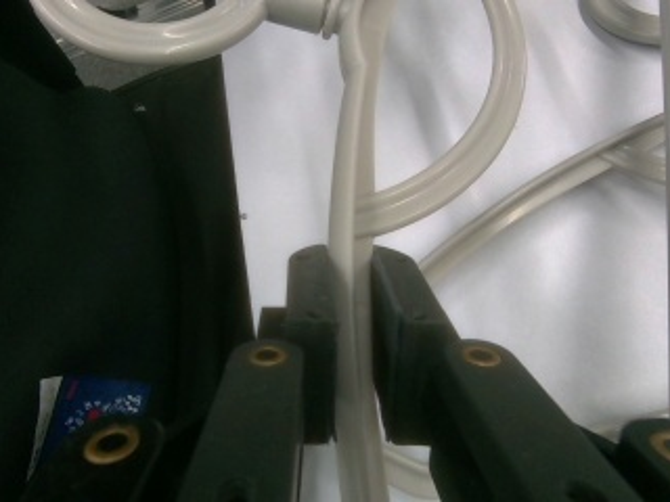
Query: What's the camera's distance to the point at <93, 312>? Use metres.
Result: 0.233 m
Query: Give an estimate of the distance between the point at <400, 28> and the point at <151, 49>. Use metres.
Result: 0.147 m
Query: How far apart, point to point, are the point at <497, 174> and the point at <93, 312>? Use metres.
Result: 0.208 m
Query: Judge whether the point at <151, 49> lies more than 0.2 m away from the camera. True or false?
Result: false
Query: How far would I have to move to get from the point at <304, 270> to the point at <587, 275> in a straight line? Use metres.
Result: 0.115 m
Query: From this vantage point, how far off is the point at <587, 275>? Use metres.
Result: 0.163 m
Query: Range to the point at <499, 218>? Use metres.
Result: 0.169 m
